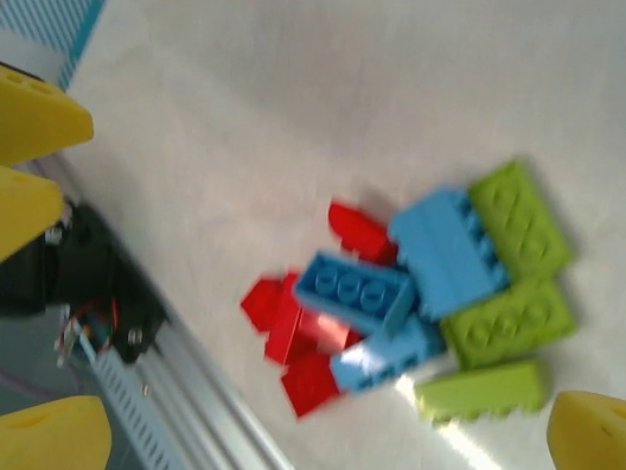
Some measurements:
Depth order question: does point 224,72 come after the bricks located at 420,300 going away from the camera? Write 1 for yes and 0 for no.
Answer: 1
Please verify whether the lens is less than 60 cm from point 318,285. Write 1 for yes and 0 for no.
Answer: 1
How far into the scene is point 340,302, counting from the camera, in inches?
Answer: 10.5 in
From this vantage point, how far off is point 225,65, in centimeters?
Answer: 42.3 cm
